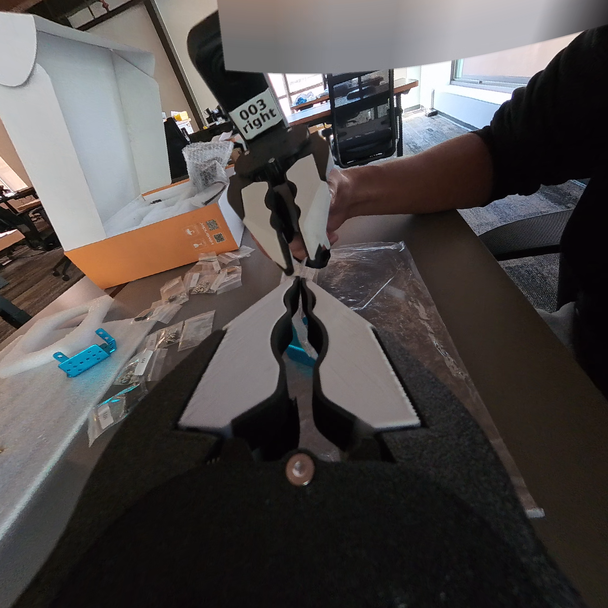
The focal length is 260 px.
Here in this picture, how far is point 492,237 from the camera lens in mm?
438

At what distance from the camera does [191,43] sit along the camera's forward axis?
170 millimetres

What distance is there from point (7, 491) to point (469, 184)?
573 mm

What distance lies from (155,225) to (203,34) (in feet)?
1.040

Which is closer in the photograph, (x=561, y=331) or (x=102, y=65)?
(x=561, y=331)

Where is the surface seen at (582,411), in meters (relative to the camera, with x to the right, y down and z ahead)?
(0.174, 0.067, 0.160)

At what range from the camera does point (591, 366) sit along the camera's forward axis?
0.292m

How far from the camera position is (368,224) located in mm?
411

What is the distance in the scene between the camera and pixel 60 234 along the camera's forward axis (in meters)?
0.423

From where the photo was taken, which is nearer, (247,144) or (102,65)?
(247,144)

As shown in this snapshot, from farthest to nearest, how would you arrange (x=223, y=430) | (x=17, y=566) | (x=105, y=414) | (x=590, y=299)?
(x=590, y=299) > (x=105, y=414) > (x=17, y=566) > (x=223, y=430)

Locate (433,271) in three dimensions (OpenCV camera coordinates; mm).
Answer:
(147, -37, 290)

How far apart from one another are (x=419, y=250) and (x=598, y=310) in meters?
0.198

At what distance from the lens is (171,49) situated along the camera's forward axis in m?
4.790

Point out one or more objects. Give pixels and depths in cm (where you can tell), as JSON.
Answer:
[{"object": "blue bracket", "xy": [87, 358], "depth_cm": 30.6}, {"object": "larger empty clear bag", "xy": [378, 296]}]

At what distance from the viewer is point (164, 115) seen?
385.4 cm

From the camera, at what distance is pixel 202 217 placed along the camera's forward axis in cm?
42.3

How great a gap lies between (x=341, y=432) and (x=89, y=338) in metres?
0.417
